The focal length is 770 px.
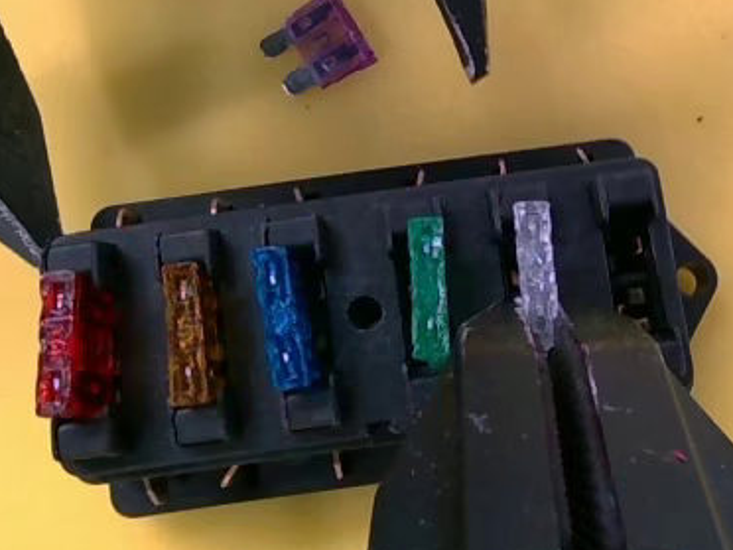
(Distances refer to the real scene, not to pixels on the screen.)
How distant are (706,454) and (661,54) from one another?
0.330 feet

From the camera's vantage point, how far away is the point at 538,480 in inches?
2.41

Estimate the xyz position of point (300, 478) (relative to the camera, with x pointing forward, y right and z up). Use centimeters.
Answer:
(12.4, -1.0, -3.1)

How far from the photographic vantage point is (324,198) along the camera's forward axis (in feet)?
0.43

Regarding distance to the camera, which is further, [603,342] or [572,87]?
[572,87]

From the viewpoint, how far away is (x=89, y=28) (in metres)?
0.17

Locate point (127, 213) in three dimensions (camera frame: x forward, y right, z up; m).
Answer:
(0.134, -0.039, 0.010)

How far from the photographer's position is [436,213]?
11.5cm

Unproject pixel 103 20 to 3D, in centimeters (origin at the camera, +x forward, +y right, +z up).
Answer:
(16.5, -5.3, 5.2)

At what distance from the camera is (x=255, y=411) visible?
4.51 inches

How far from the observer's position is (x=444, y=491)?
6.4 cm

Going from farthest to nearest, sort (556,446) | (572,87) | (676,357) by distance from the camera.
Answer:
(572,87) → (676,357) → (556,446)

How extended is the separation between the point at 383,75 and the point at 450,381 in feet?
0.29

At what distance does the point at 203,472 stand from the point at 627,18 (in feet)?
0.37

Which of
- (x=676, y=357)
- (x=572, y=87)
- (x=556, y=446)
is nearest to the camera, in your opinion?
(x=556, y=446)

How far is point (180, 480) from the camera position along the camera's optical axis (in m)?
0.13

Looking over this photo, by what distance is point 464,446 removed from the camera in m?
0.07

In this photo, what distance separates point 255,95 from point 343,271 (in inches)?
2.13

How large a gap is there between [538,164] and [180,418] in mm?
67

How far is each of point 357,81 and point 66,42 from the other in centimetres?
6.2

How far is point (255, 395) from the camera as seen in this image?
0.12 meters

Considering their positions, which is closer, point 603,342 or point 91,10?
point 603,342
